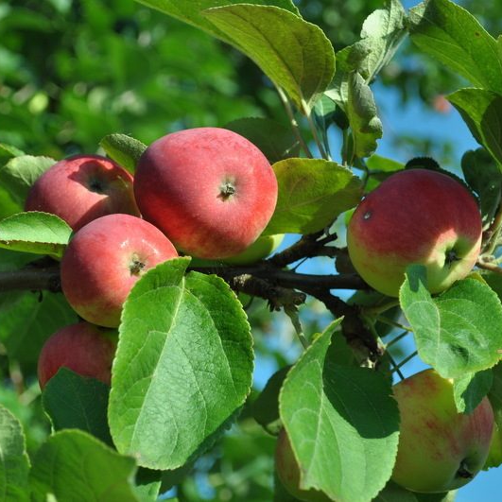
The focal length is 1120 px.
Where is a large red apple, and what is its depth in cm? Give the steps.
Position in the image: (206, 190)
Edges: (138, 162), (270, 216)
Span in pixels = √((270 - 138)² + (216 - 162)²) = 143 px
Physical span ≈ 6.4 cm
Depth = focal length · physical span / span in pixels = 1120 · 6.4 / 143 = 50.1 cm
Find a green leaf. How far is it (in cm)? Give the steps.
Position in the image: (178, 365)
Edges: (161, 469), (189, 259)
Span in pixels = √((189 - 161)² + (469 - 259)²) = 212 px
Physical span ≈ 8.6 cm
Depth = focal length · physical span / span in pixels = 1120 · 8.6 / 212 = 45.4 cm
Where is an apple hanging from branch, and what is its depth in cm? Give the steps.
Position in the image: (415, 231)
Edges: (348, 251), (479, 212)
Span in pixels = √((479 - 348)² + (251 - 212)²) = 137 px
Physical span ≈ 6.3 cm
Depth = focal length · physical span / span in pixels = 1120 · 6.3 / 137 = 51.5 cm
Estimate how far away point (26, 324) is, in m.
0.655
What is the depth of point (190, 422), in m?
0.445
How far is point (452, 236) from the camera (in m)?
0.508
